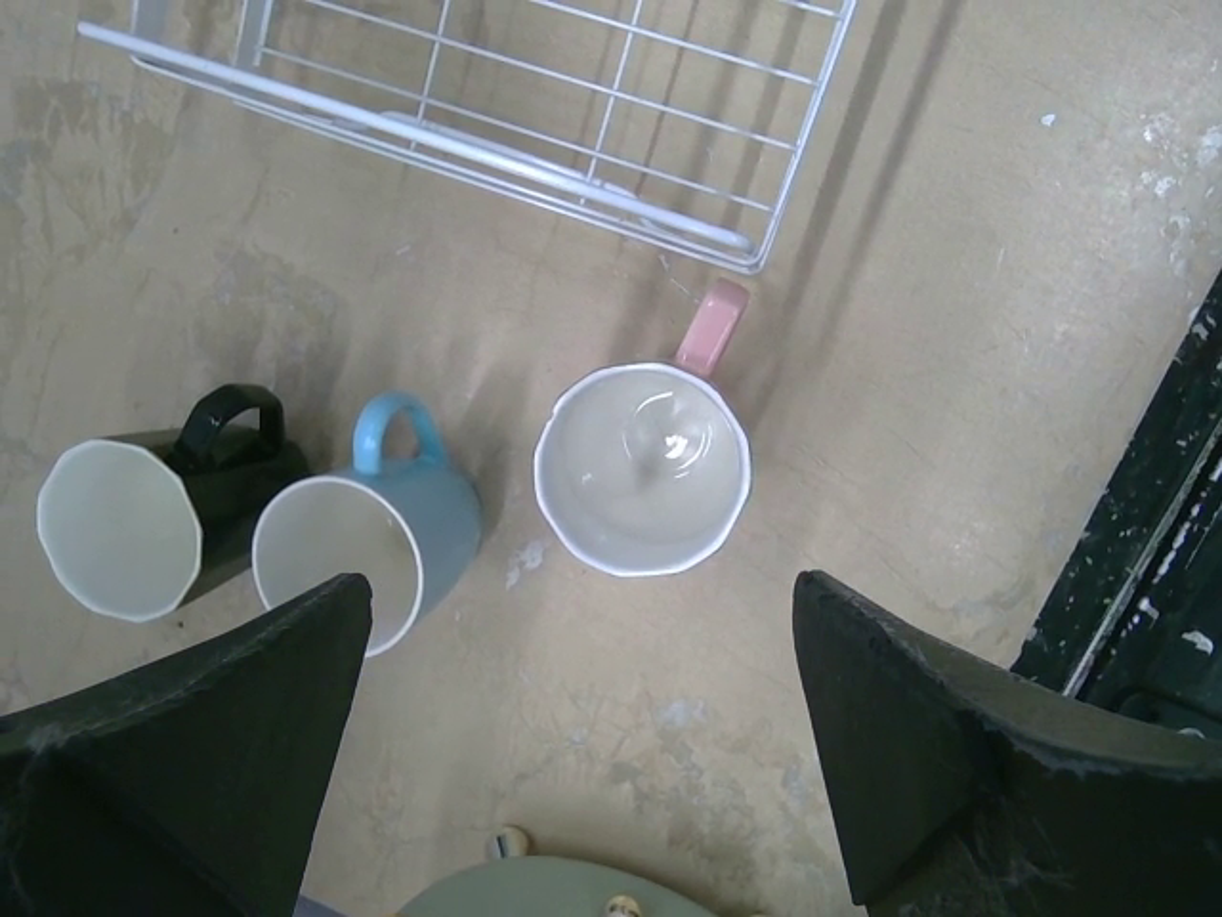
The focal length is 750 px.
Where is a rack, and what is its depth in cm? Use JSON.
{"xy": [646, 119], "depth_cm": 36.4}
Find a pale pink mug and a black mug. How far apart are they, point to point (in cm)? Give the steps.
Pale pink mug: at (642, 453), depth ≈ 39.4 cm
Black mug: at (146, 514), depth ≈ 32.8 cm
Difference in the image plane ≈ 22.5 cm
Depth difference = 39.4 - 32.8 = 6.6 cm
Total distance = √(difference in the image plane² + depth difference²) = √(22.5² + 6.6²) = 23.4 cm
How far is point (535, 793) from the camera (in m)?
0.446
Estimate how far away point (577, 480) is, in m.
0.316
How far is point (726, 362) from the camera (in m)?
0.379
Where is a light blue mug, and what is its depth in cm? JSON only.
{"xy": [333, 526], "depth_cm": 36.5}
